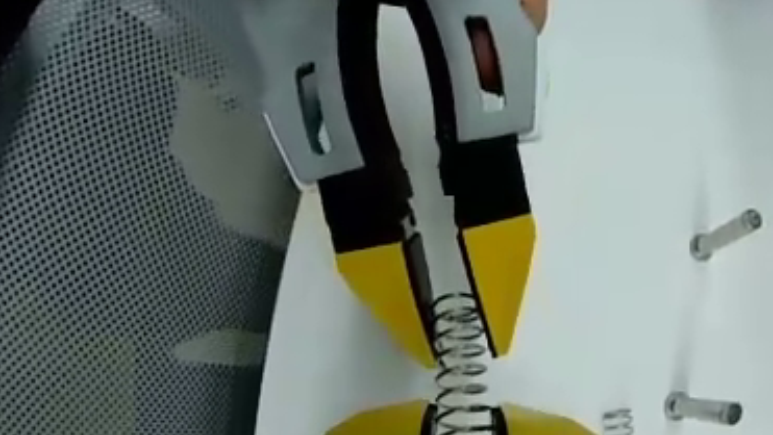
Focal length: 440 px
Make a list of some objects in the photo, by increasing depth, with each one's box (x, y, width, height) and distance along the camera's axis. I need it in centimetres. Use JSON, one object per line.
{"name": "metal cylinder", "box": [665, 391, 79, 36], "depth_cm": 20.5}
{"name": "metal cylinder", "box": [690, 208, 73, 54], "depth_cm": 23.5}

